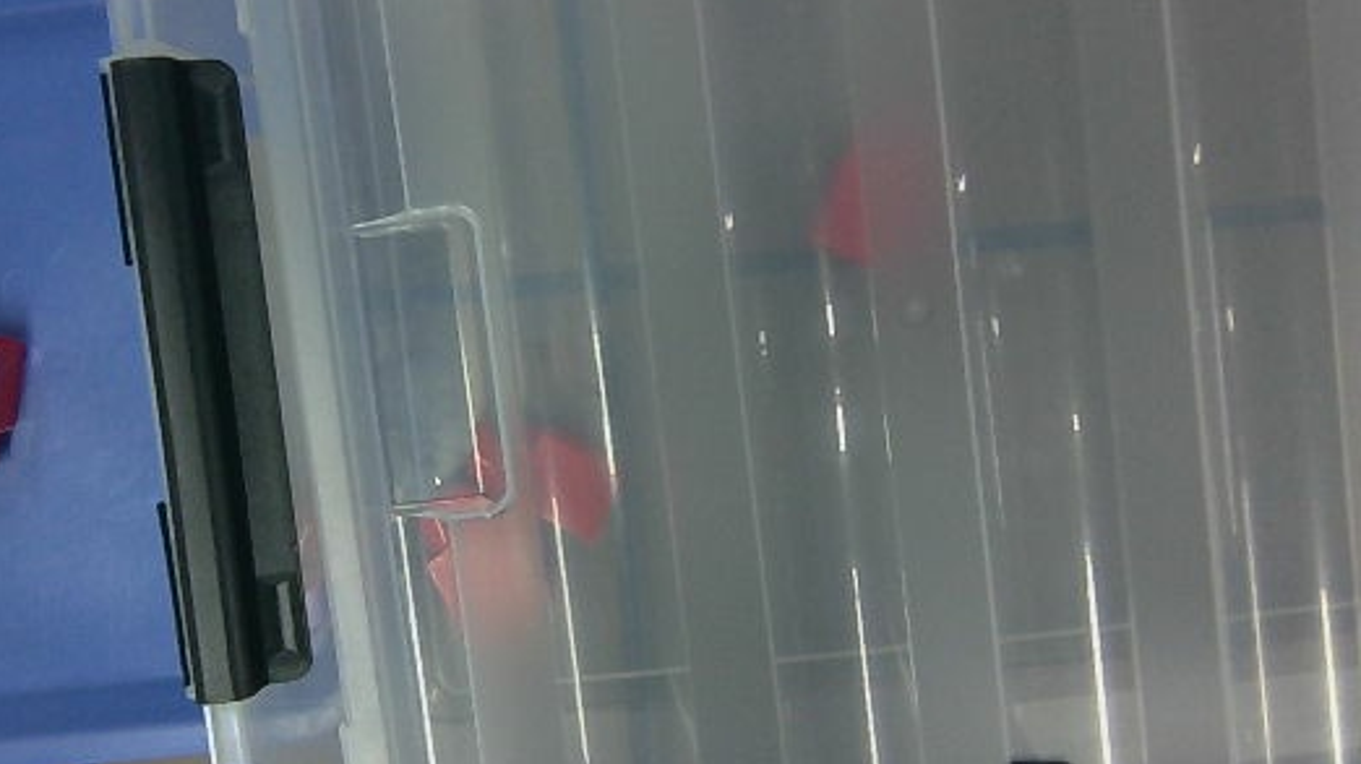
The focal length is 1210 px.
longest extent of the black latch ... 17 cm
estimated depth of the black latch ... 33 cm
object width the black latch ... 3 cm
